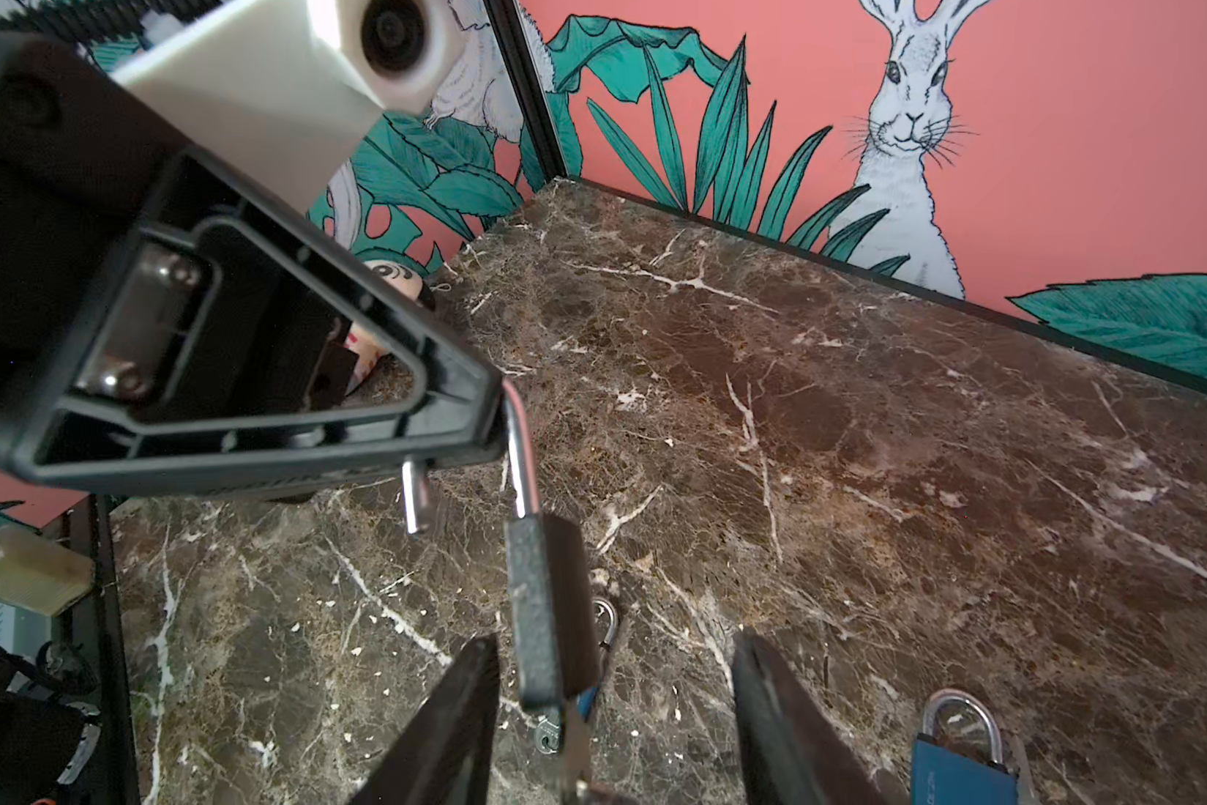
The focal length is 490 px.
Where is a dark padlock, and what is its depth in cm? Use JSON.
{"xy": [547, 562], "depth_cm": 8.2}
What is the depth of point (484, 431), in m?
0.09
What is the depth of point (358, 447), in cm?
9.0
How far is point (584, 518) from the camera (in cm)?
40.9
